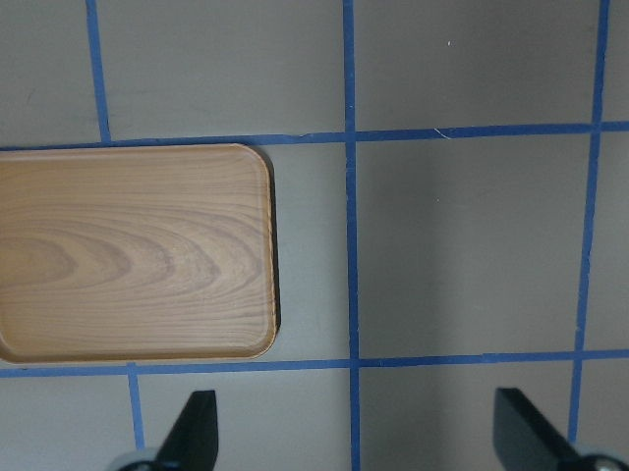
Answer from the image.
To grasp the tray located at 136,249, the jaws have to slide left.
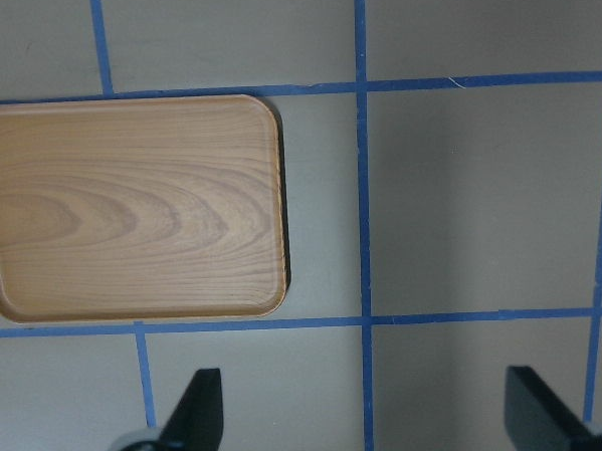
To grasp the tray located at 142,204, the jaws have to slide left.
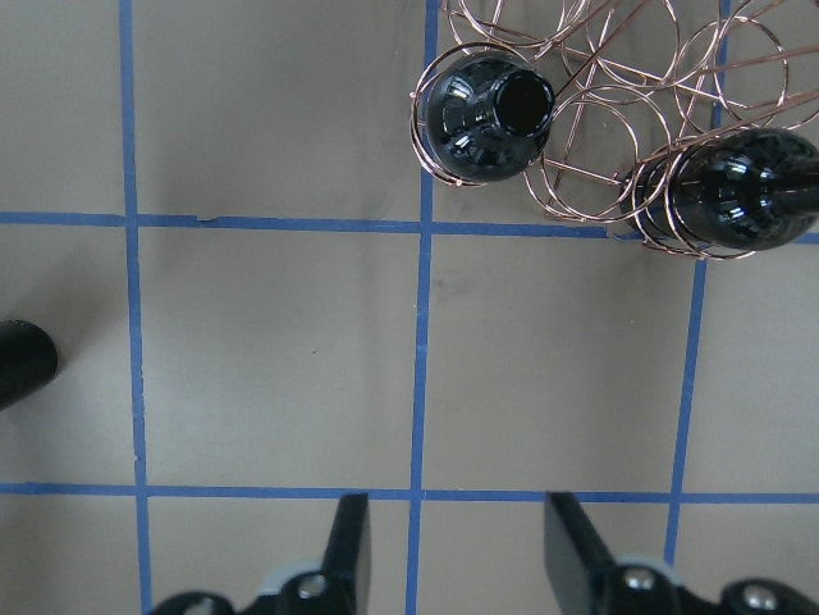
To grasp the bottle located at 488,109, the jaws have to slide right.
